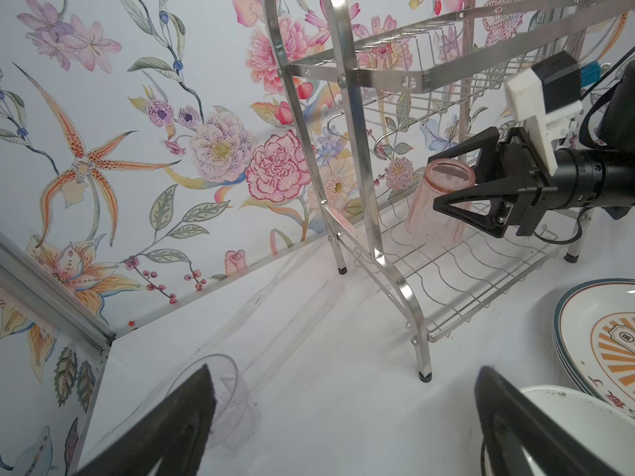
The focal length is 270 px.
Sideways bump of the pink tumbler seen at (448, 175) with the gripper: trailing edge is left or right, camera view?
Left.
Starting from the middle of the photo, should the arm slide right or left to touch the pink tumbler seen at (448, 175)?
Right.
